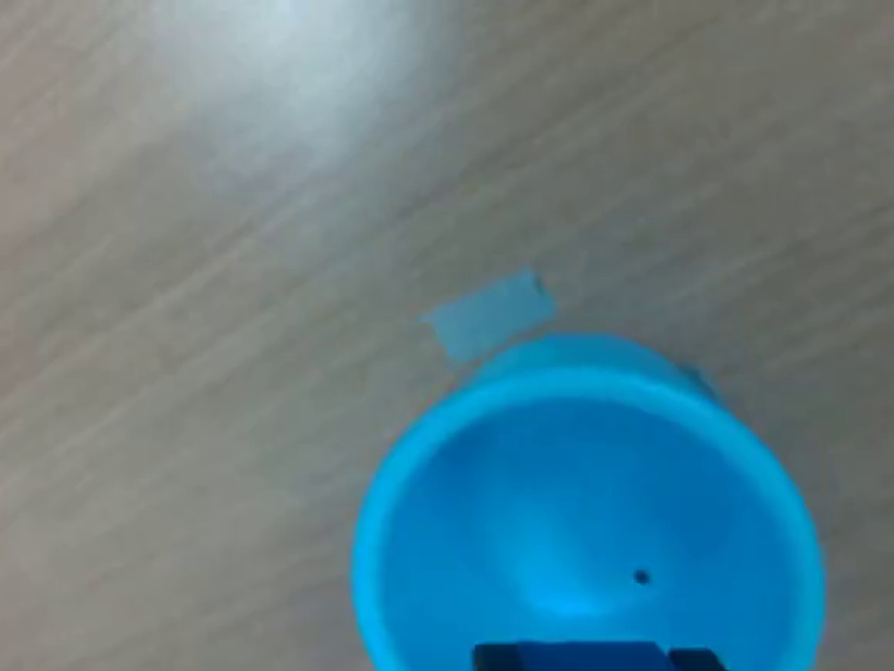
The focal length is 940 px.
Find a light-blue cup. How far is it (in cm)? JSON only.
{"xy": [589, 526], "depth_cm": 27.1}
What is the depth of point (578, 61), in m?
0.247
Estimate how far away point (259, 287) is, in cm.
27.8
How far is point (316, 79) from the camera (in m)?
0.260
